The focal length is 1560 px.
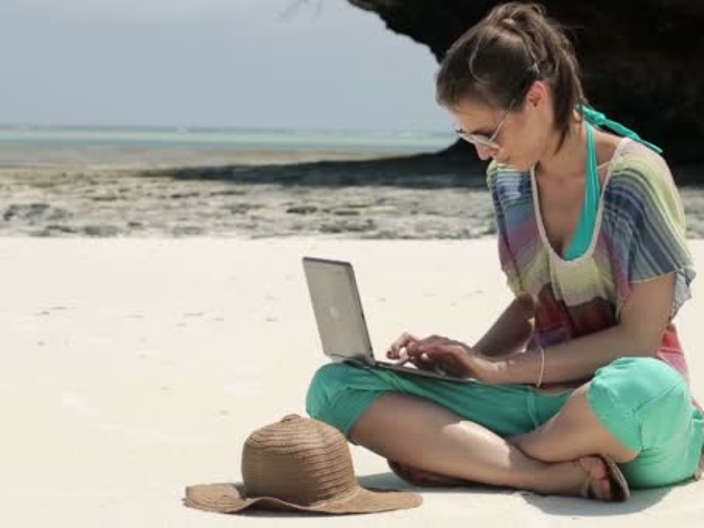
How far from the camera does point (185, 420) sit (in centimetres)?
466

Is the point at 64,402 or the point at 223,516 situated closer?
the point at 223,516

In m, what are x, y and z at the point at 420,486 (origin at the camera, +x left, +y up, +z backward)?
(-0.16, -0.53, -3.73)

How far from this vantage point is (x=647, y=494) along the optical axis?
11.7 feet

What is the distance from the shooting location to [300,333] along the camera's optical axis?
628 cm

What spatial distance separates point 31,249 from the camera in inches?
354

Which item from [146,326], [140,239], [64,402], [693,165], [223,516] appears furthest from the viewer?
[693,165]

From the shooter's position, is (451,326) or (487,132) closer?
(487,132)

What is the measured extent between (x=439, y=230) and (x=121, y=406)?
6.13 m

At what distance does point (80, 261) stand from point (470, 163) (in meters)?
12.8

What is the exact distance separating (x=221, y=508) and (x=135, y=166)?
21.2 meters

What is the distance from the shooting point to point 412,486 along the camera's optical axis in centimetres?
375

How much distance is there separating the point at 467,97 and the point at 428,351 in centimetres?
60

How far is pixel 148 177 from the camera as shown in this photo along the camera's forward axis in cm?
1856

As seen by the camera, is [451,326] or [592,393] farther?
[451,326]

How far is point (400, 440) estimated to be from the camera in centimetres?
369

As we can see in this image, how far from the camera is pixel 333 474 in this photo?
342 cm

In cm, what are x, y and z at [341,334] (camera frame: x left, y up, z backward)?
(3, -17, -370)

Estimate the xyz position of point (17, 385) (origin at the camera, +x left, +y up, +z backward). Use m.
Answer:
(1.08, -0.39, -5.08)

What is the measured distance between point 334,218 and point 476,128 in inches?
331

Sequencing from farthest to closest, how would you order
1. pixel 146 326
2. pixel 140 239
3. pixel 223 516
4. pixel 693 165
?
pixel 693 165 → pixel 140 239 → pixel 146 326 → pixel 223 516

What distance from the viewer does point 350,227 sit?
35.9 feet

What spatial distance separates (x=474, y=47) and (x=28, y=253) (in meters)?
5.77
